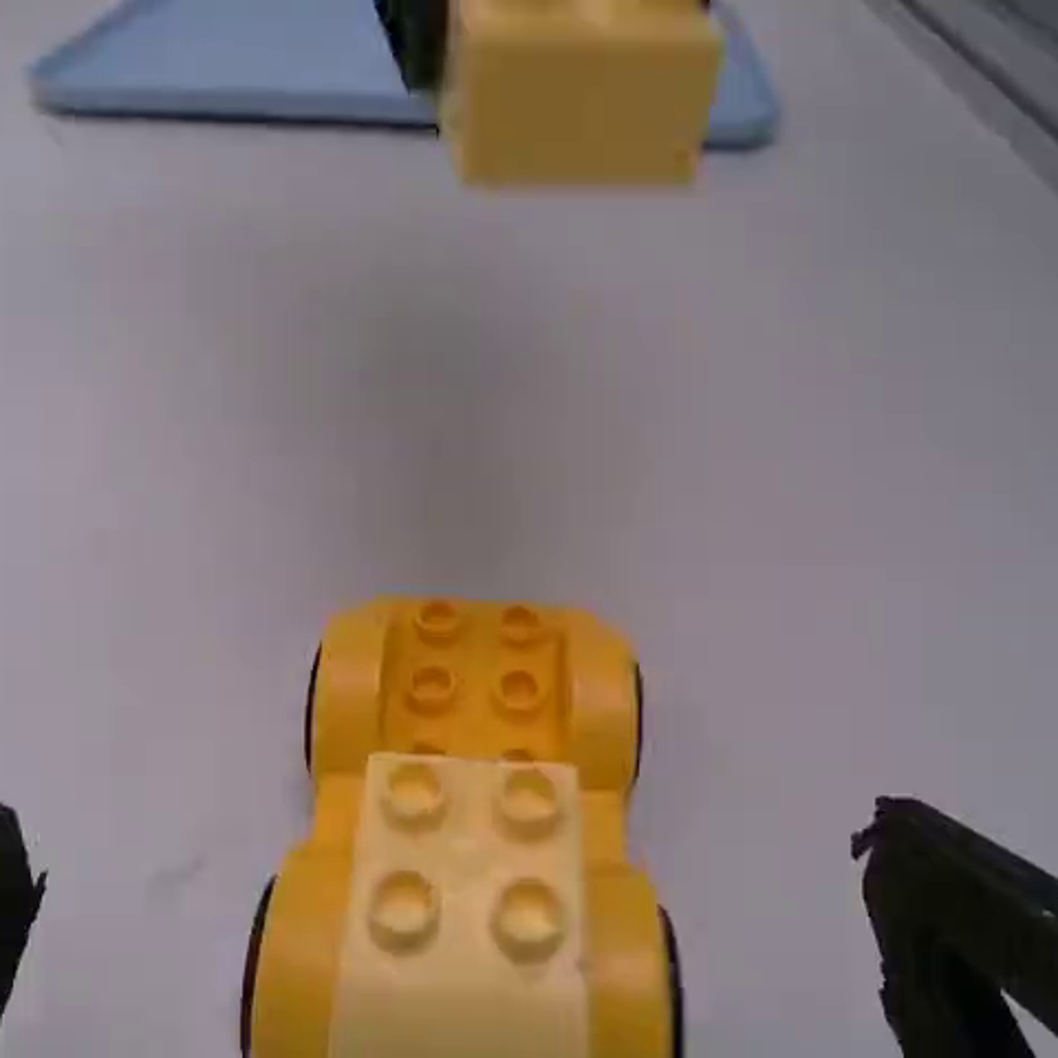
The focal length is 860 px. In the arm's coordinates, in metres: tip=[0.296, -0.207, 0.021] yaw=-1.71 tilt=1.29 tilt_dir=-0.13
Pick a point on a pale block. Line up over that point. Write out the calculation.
Pale block: at (466, 924)
Going straight down, the gripper lands at: (457, 934)
Error right in the image ≈ 0.002 m
Error up in the image ≈ 0.002 m
Image right, in the arm's axes = (cos(yaw), sin(yaw)) = (cos(-1.71), sin(-1.71)) = (-0.139, -0.990)
Image up, in the arm's axes = (-sin(yaw), cos(yaw)) = (0.990, -0.139)
Move = error right · image right + error up · image up = 0.002 · (-0.139, -0.990) + 0.002 · (0.990, -0.139) = (0.002, -0.002) m
Goal = tip + move = (0.296, -0.207) + (0.002, -0.002) = (0.298, -0.209) m
Length of the move = √(0.002² + (-0.002)²) = 0.003 m
Lined up already (within 0.02 m)? 0.003 < 0.02, so yes
